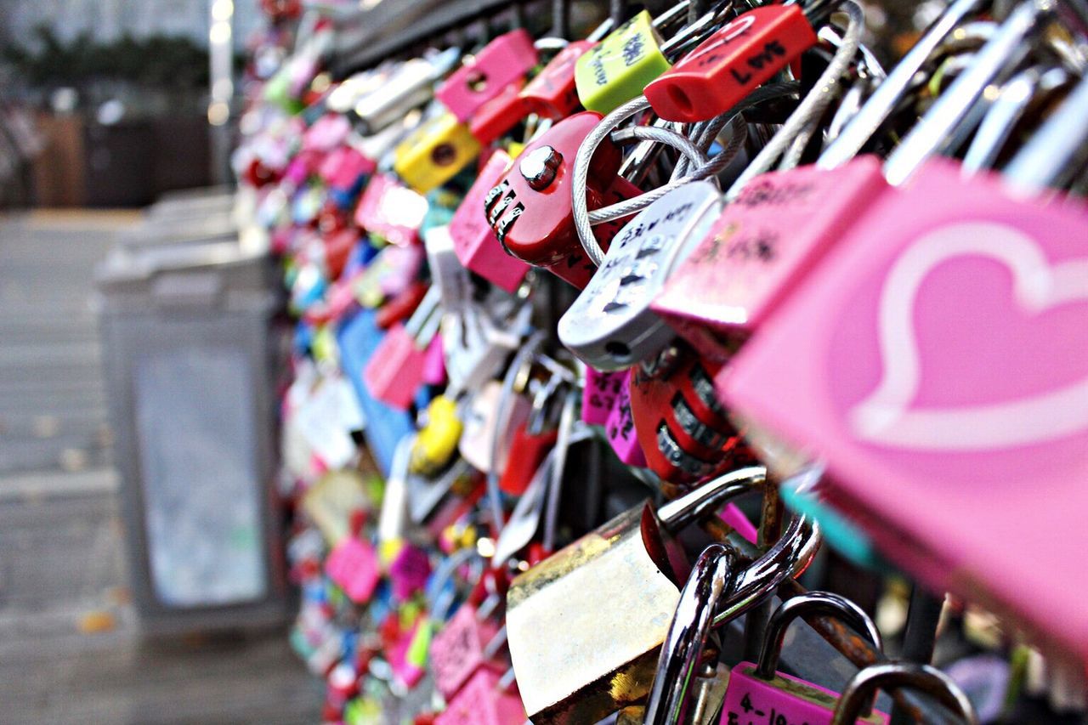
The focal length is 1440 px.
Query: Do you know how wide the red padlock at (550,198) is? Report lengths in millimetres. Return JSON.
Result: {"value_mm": 44}
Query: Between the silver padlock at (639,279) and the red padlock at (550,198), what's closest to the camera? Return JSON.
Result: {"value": "silver padlock"}
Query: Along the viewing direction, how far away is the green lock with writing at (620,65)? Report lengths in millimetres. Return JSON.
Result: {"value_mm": 514}
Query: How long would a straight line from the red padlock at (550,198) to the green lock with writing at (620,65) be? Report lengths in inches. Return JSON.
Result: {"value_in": 2.5}
